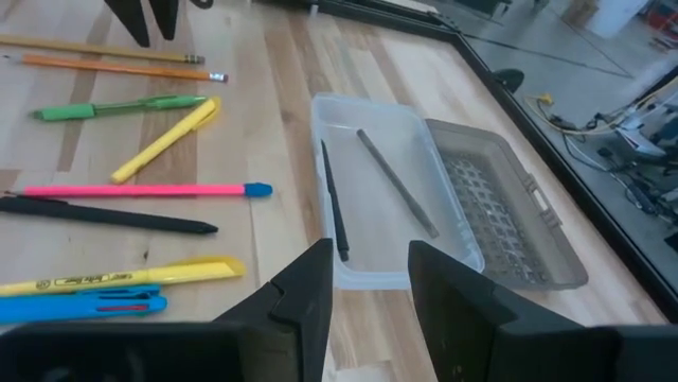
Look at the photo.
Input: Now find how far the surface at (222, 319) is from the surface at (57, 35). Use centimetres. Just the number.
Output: 42.9
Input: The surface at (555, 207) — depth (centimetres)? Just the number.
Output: 45.5
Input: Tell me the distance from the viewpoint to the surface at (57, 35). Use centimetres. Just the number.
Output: 34.6
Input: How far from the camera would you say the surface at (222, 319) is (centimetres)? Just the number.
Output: 6.2
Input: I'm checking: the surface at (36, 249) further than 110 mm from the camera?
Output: Yes
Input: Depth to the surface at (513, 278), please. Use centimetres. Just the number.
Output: 33.8
